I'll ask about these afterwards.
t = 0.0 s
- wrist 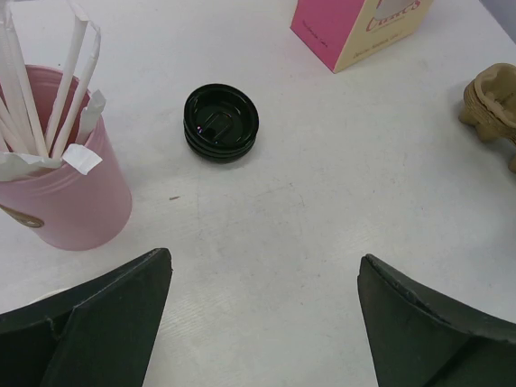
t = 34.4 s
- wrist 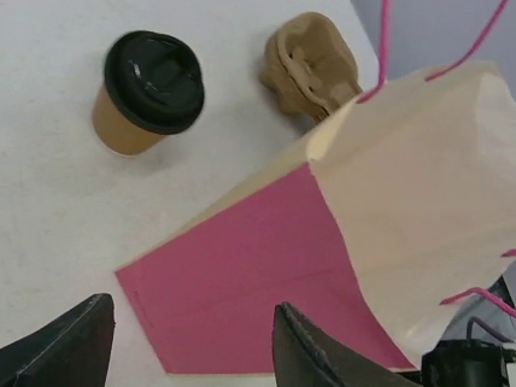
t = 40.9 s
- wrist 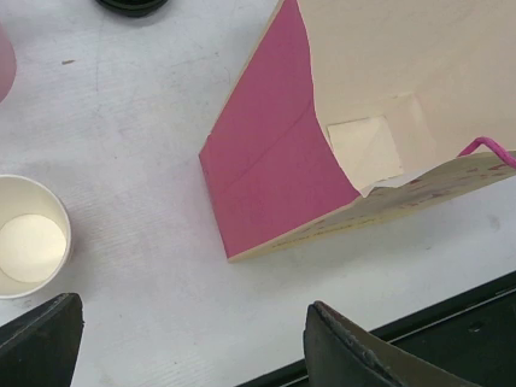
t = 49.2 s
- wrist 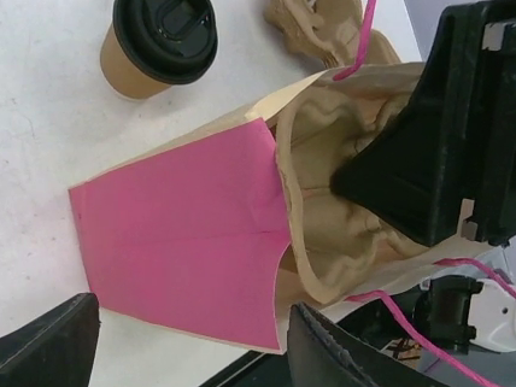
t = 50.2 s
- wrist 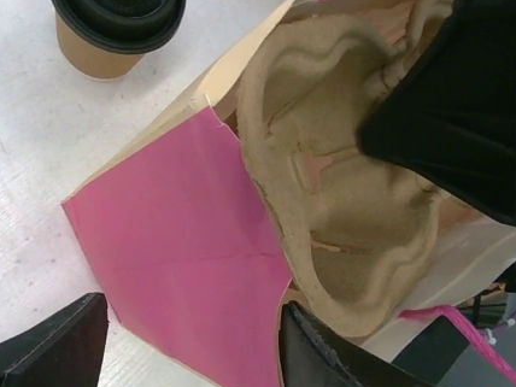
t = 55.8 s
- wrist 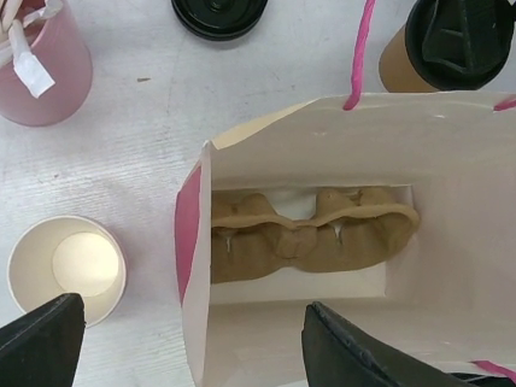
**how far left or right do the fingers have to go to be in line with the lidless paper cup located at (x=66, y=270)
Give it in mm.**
left by 127 mm

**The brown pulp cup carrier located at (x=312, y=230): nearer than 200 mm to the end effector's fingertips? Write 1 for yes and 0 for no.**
0

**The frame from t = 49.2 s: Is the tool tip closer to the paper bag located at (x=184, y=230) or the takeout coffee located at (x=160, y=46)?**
the paper bag

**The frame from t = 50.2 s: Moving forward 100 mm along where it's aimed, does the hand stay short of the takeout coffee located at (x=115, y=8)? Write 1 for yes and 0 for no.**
1

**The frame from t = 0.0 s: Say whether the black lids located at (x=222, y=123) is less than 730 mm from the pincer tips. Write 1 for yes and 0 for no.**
1

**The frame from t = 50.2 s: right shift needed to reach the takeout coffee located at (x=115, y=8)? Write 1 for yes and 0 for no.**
0

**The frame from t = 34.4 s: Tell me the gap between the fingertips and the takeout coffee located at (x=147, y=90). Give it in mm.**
264 mm

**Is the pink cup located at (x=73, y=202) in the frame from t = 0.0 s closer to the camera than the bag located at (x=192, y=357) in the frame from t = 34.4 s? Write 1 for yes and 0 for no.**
1

